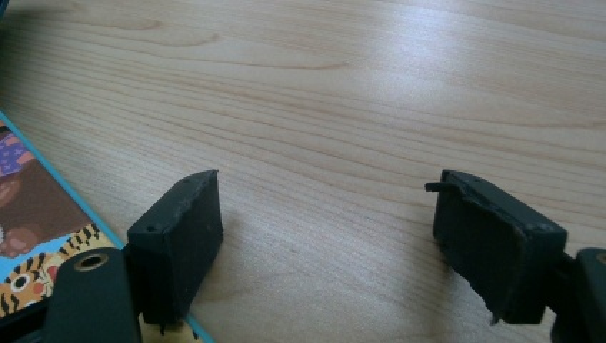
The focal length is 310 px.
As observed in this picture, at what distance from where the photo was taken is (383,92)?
0.134 m

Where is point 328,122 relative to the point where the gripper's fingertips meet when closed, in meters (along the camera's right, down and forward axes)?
(0.002, -0.029, 0.014)

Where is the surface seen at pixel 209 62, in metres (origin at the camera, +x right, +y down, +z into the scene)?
(-0.043, -0.052, 0.145)

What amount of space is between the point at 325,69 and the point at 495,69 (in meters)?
0.077

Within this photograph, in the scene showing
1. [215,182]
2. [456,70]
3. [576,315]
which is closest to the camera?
[576,315]

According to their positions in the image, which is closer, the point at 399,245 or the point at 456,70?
the point at 399,245

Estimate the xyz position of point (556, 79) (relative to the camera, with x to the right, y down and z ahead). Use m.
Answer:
(0.113, -0.041, 0.136)

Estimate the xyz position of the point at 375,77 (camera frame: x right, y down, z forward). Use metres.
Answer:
(0.033, -0.042, 0.138)

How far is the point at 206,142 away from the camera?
0.122 metres

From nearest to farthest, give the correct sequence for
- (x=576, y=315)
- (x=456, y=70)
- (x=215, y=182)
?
(x=576, y=315) → (x=215, y=182) → (x=456, y=70)

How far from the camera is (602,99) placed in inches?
5.10

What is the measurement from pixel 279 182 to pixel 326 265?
0.034 m

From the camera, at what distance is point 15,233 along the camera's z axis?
83 mm

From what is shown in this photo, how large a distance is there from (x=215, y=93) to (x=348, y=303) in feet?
0.327

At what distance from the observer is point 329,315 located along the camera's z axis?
0.091 m

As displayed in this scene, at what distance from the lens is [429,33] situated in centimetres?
15.3

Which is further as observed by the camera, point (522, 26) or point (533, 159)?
point (522, 26)

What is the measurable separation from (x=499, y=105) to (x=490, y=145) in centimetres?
2.2

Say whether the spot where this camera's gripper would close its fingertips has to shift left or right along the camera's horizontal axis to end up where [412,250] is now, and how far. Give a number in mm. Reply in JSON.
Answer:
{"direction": "right", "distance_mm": 27}

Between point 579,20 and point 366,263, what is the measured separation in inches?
6.61

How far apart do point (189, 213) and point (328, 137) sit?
0.068 meters

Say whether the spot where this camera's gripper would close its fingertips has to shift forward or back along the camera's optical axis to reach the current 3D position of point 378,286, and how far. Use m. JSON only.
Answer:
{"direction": "back", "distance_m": 0.018}

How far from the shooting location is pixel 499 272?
66 millimetres

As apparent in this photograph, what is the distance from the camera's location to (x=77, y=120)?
129 mm

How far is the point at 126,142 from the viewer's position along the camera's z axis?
123 millimetres

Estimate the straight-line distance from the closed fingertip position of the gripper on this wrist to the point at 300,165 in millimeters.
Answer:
15

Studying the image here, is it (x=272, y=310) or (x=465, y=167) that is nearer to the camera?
(x=272, y=310)
